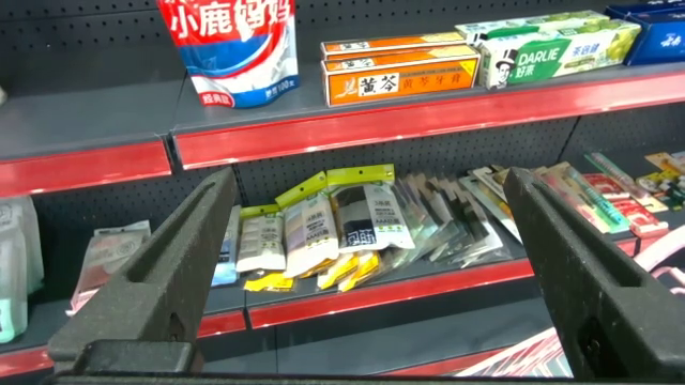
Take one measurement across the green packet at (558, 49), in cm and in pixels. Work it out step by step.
True span ≈ 5.8 cm
Opposite edges: (556, 31), (563, 74)
Span in the image = √((563 − 556)² + (74 − 31)²) = 44 px
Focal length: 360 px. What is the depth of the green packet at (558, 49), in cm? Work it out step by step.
Depth = focal length × true span ÷ span in the image = 360 × 5.8 ÷ 44 = 47.5 cm
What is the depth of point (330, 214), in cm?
76.5
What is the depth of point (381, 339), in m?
1.039
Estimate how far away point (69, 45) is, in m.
0.595
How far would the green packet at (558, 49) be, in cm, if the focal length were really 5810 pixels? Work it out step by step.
Depth = focal length × true span ÷ span in the image = 5810 × 5.8 ÷ 44 = 765.9 cm
